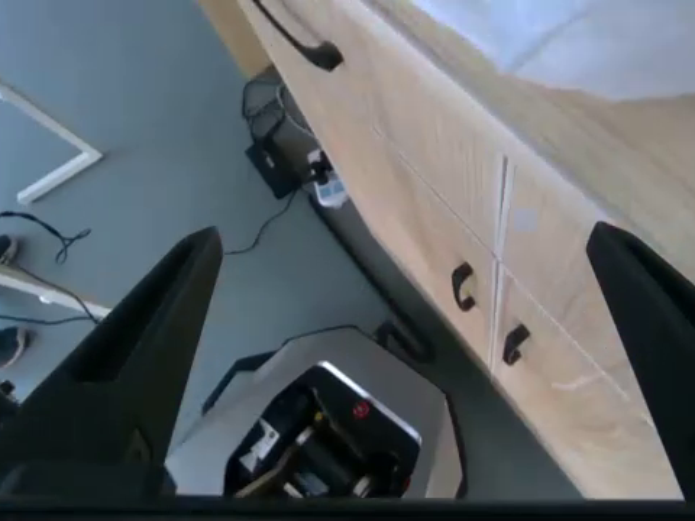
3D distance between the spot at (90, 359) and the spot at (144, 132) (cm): 155.4
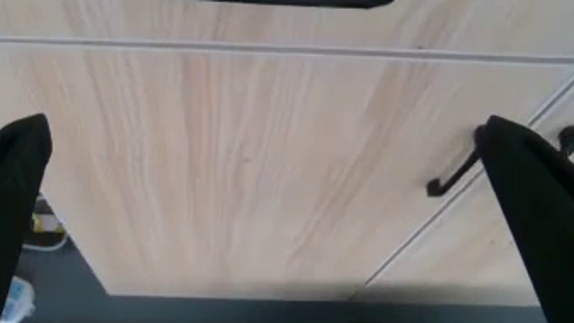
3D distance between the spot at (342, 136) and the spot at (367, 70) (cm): 9.2
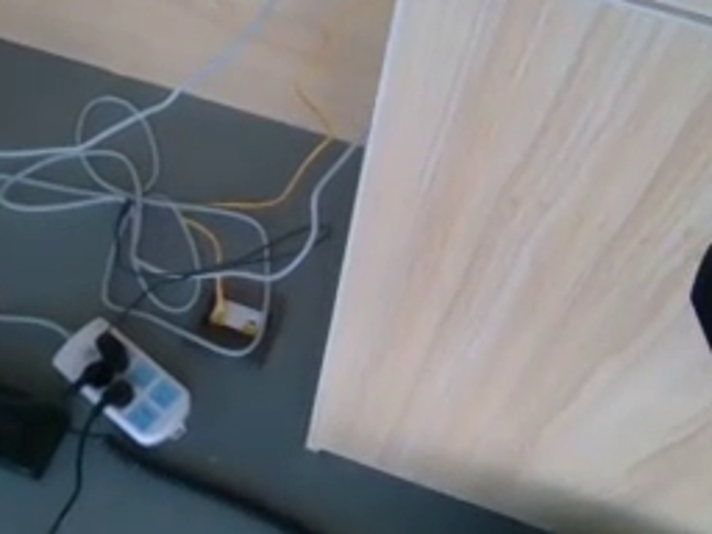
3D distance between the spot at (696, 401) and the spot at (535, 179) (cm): 25.3
